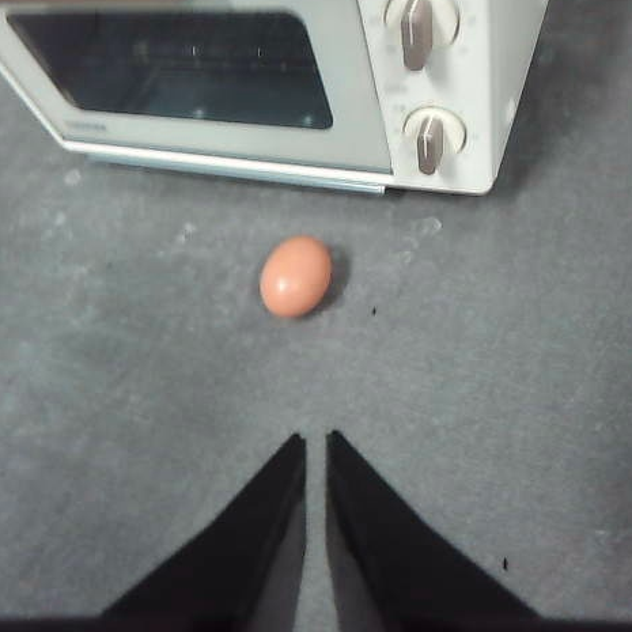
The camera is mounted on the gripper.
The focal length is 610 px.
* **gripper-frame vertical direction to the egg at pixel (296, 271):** down
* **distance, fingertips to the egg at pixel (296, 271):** 268 mm
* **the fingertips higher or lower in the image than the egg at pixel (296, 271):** lower
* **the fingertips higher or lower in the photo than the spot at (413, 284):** lower
